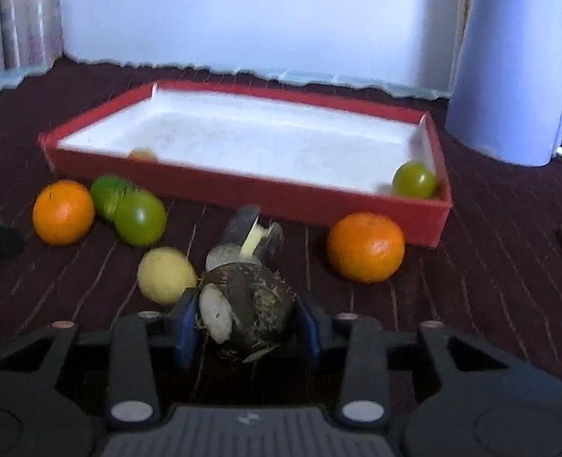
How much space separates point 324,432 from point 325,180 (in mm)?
269

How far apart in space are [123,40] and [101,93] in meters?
0.66

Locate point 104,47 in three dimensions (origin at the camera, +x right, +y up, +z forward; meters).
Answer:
(-0.546, 0.563, 1.057)

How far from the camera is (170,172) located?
0.26 meters

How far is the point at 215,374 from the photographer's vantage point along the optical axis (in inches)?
6.32

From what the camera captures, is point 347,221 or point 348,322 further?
point 347,221

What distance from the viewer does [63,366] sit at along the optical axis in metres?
0.07

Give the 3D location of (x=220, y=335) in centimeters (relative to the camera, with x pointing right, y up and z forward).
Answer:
(-1.9, -3.4, 12.1)

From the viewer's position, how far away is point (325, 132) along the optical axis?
0.40 meters

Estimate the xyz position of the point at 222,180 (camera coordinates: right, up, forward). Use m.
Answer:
(-0.038, 0.031, 0.256)

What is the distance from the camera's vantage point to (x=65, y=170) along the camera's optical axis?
0.29 metres

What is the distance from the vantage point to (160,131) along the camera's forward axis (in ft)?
1.27

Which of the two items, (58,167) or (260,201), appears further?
(58,167)

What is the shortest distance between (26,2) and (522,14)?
4.433ft

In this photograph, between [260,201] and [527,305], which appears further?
[260,201]

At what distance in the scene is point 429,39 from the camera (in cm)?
76.8

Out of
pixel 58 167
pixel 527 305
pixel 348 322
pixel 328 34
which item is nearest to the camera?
pixel 348 322

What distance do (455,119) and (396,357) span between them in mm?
420

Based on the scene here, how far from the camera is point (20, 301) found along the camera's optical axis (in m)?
0.18

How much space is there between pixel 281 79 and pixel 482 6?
33.7 cm

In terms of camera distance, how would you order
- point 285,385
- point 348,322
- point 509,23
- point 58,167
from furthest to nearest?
point 509,23 → point 58,167 → point 285,385 → point 348,322

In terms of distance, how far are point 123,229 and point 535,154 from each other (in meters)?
0.43

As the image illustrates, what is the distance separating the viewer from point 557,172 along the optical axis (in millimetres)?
369
